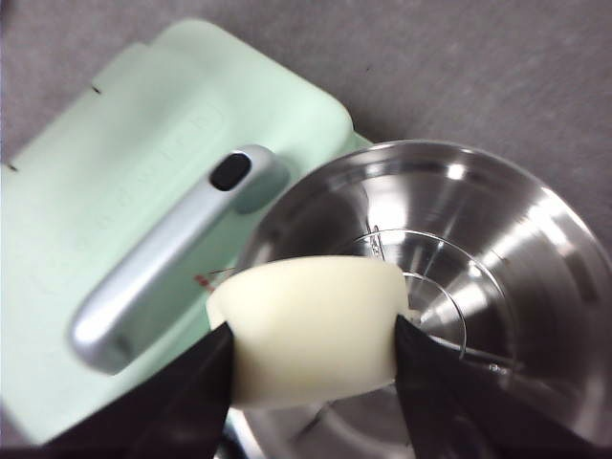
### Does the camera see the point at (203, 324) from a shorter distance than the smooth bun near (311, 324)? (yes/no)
no

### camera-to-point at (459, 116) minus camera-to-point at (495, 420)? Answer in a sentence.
The distance from the camera to the point at (459, 116) exceeds that to the point at (495, 420) by 28.2 centimetres.

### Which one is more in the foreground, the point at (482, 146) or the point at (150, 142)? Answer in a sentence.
Of the point at (482, 146) and the point at (150, 142), the lower depth value goes to the point at (150, 142).

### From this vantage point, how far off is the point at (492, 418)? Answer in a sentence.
The depth of the point at (492, 418) is 7.3 centimetres.

